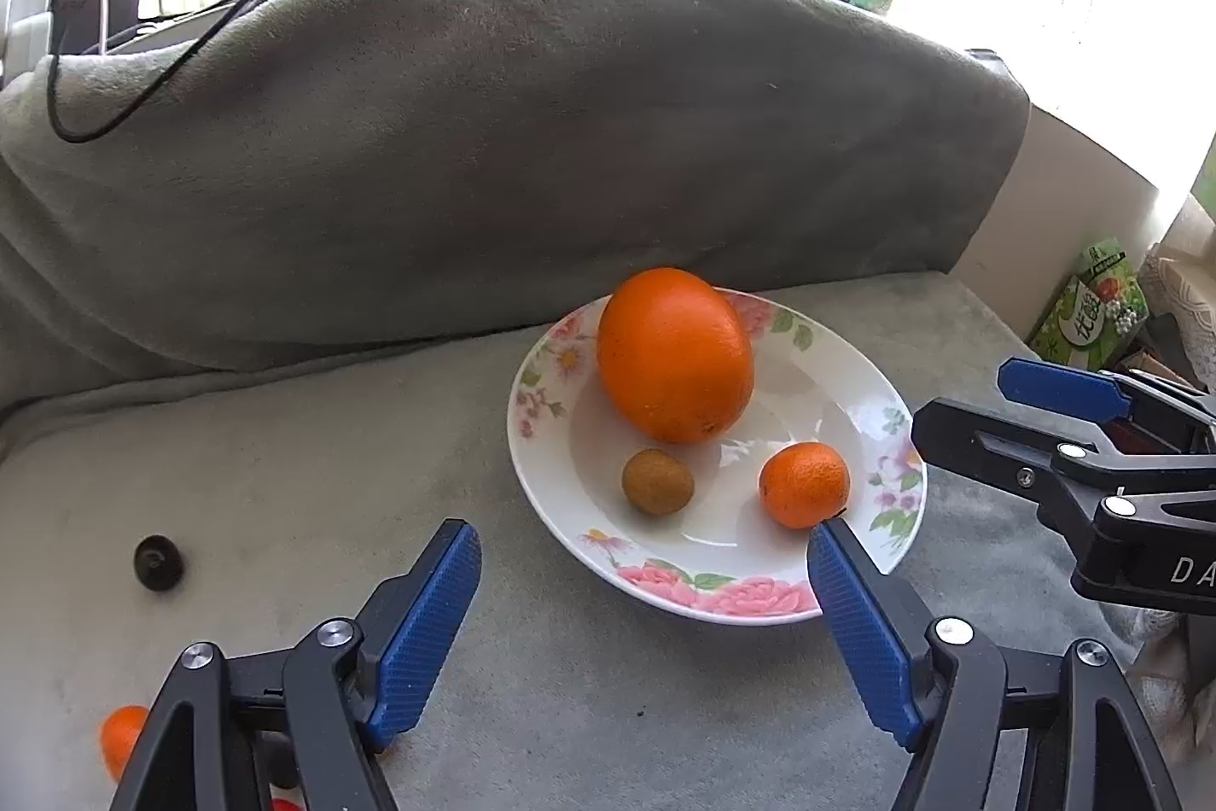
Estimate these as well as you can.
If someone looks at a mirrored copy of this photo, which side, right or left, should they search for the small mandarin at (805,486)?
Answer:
left
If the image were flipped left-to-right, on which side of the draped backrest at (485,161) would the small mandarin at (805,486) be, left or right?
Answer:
left
